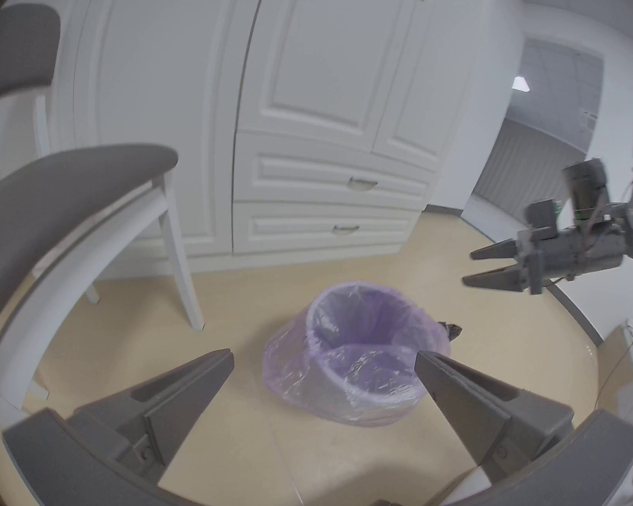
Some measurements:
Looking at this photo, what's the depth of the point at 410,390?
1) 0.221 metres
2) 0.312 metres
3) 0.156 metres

1

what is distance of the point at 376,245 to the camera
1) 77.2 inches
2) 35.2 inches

2

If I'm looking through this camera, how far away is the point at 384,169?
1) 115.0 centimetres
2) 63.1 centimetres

2

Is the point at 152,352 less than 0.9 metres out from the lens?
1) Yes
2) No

1

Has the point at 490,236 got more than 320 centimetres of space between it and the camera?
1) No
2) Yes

1

